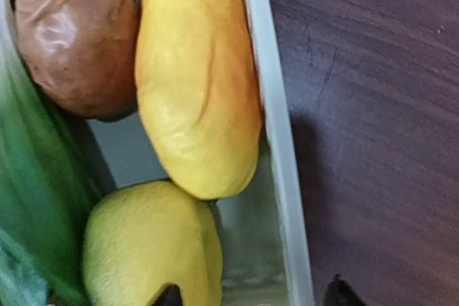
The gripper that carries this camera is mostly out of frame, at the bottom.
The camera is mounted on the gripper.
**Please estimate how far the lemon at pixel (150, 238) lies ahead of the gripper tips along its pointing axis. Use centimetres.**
2.8 centimetres from the fingertips.

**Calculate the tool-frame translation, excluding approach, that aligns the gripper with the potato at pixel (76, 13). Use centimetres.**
Shift 7.3 centimetres left and 7.5 centimetres up.

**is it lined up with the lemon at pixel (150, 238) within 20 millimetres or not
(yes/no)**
No.

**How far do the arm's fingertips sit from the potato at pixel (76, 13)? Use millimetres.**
Estimated at 124 millimetres.

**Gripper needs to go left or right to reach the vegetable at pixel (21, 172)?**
Left.

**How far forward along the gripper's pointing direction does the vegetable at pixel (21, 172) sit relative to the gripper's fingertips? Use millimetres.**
Around 36 millimetres forward.

